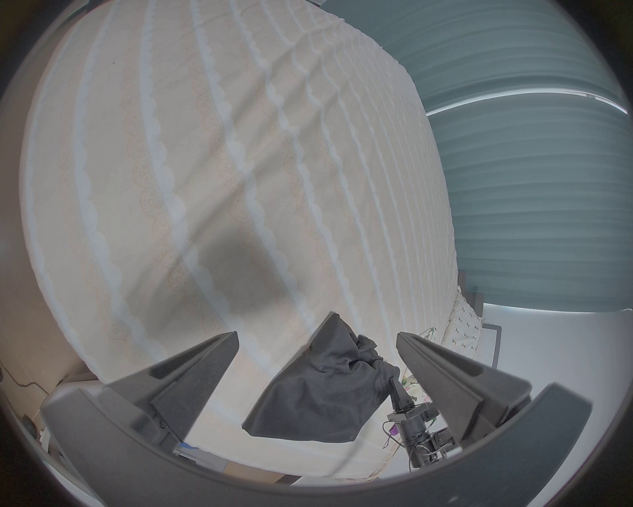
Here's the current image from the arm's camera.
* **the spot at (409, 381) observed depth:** 45.7 cm
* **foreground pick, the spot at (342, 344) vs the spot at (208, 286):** the spot at (208, 286)
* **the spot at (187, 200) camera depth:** 12.9 cm
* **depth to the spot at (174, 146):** 11.5 cm
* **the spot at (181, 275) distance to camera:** 12.6 cm
